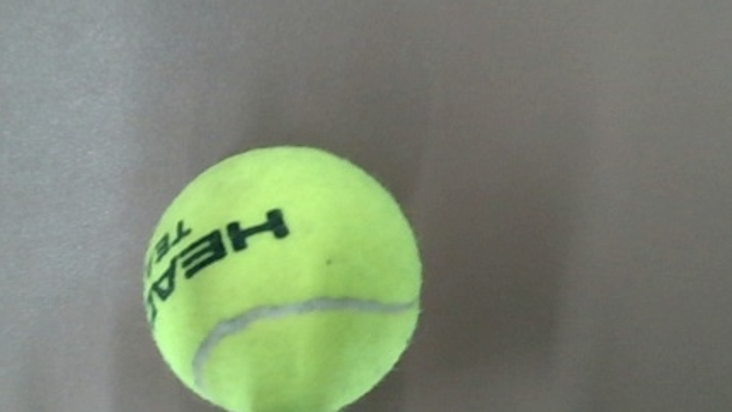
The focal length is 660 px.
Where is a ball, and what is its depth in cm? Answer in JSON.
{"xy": [285, 273], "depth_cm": 13.6}
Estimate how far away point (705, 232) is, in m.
0.21
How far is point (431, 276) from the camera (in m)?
0.20
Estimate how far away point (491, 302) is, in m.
0.20
